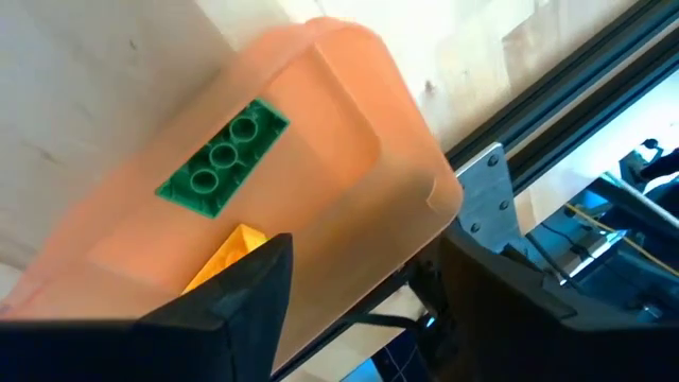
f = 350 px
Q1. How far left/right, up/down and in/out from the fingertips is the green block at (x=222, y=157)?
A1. To get to the green block at (x=222, y=157): 6.6 cm left, 1.3 cm up and 6.4 cm forward.

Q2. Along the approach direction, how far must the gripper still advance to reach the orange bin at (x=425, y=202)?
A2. I'd say 11.6 cm.

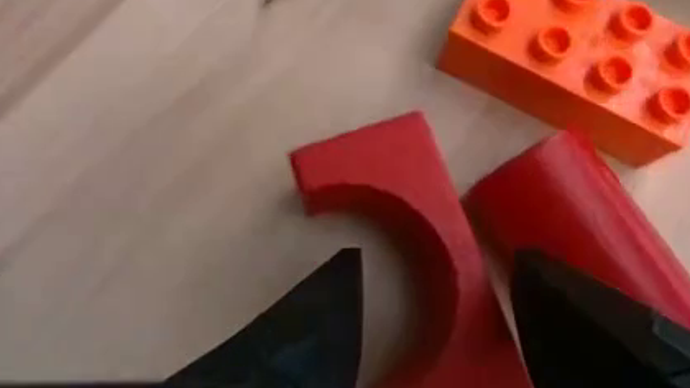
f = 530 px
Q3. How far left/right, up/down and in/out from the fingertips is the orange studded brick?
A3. To get to the orange studded brick: 3.7 cm right, 4.2 cm up and 3.7 cm forward.

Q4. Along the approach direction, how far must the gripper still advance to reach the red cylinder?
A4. I'd say 0.5 cm.

